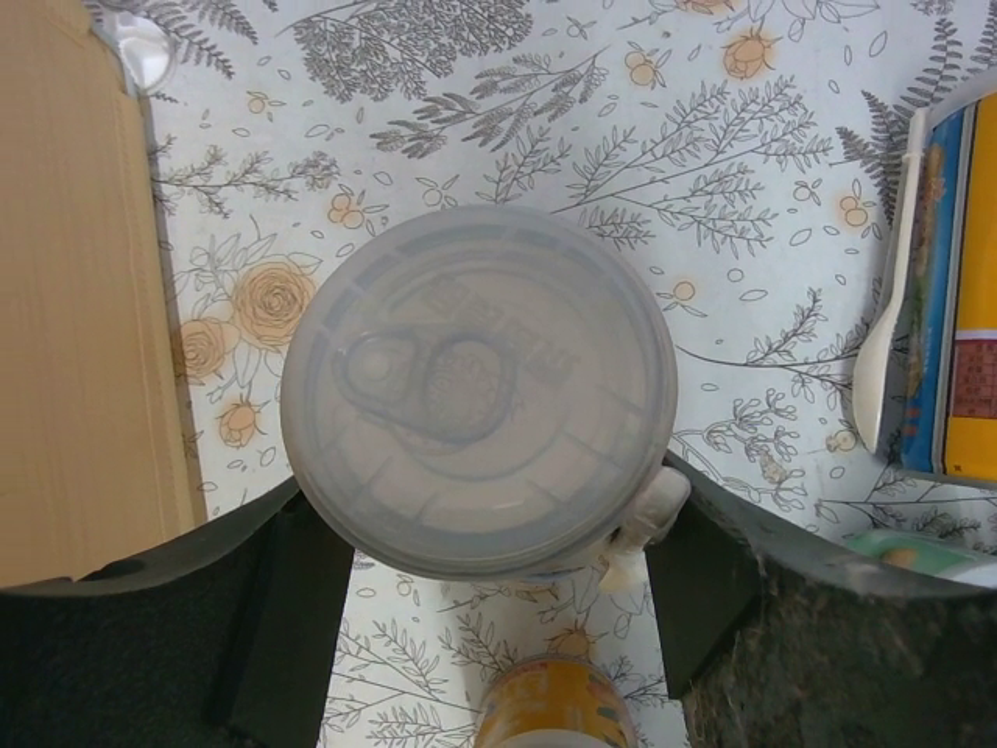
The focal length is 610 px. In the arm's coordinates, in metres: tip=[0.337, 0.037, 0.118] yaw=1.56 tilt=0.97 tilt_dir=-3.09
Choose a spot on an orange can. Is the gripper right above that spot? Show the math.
Orange can: at (552, 700)
Spot straight below the gripper: (501, 457)
Error right in the picture ≈ 0.011 m
Error up in the picture ≈ -0.086 m
Picture right, in the arm's axes = (cos(yaw), sin(yaw)) = (cos(1.56), sin(1.56)) = (0.011, 1.000)
Picture up, in the arm's axes = (-sin(yaw), cos(yaw)) = (-1.000, 0.011)
Move = error right * picture right + error up * picture up = 0.011 * (0.011, 1.000) + (-0.086) * (-1.000, 0.011) = (0.086, 0.010) m
New position = tip + move = (0.337, 0.037) + (0.086, 0.010) = (0.423, 0.047) m
Length of the move = sqrt(0.086^2 + 0.010^2) = 0.087 m
Lined up (within 0.02 m)? 0.087 >= 0.02, so no
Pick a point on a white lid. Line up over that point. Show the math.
White lid: at (479, 385)
Spot straight below the gripper: (501, 457)
Error right in the picture ≈ 0.001 m
Error up in the picture ≈ 0.013 m
Picture right, in the arm's axes = (cos(yaw), sin(yaw)) = (cos(1.56), sin(1.56)) = (0.011, 1.000)
Picture up, in the arm's axes = (-sin(yaw), cos(yaw)) = (-1.000, 0.011)
Move = error right * picture right + error up * picture up = 0.001 * (0.011, 1.000) + 0.013 * (-1.000, 0.011) = (-0.013, 0.001) m
New position = tip + move = (0.337, 0.037) + (-0.013, 0.001) = (0.324, 0.038) m
Length of the move = sqrt((-0.013)^2 + 0.001^2) = 0.013 m
Lined up before the move (within 0.02 m)? 0.013 < 0.02, so yes
